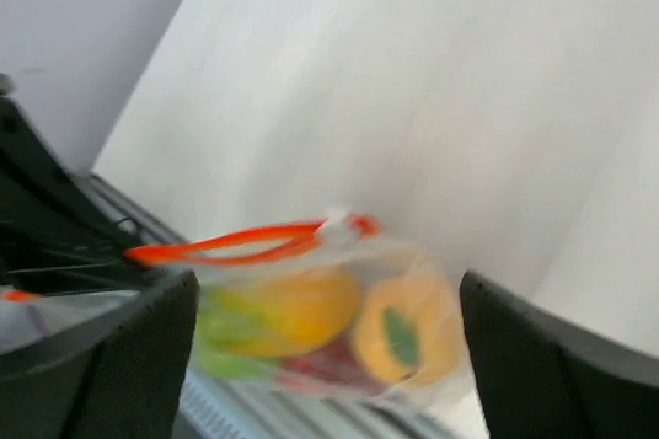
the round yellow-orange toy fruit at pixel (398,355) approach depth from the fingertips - 7.3 cm
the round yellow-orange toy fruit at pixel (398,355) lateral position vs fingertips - 5.3 cm to the right
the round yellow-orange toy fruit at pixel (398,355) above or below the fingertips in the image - below
